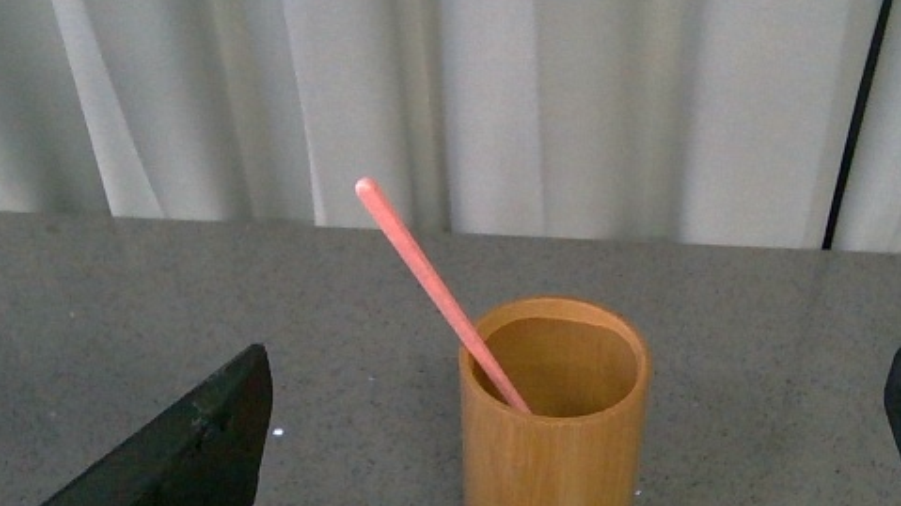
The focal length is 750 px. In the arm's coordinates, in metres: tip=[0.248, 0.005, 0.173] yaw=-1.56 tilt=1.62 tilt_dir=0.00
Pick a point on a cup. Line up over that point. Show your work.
Cup: pixel (550, 473)
Where the gripper would land: below the image
Gap right in the image ≈ 0.006 m
Gap up in the image ≈ 0.140 m
Image right, in the arm's axes = (cos(yaw), sin(yaw)) = (cos(-1.56), sin(-1.56)) = (0.011, -1.000)
Image up, in the arm's axes = (-sin(yaw), cos(yaw)) = (1.000, 0.011)
Move = gap right · image right + gap up · image up = 0.006 · (0.011, -1.000) + 0.140 · (1.000, 0.011) = (0.140, -0.004) m
Goal = tip + move = (0.248, 0.005) + (0.140, -0.004) = (0.388, 0.001) m
Length of the move = √(0.140² + (-0.004)²) = 0.140 m
Already lined up (within 0.02 m)? 0.140 ≥ 0.02, so no
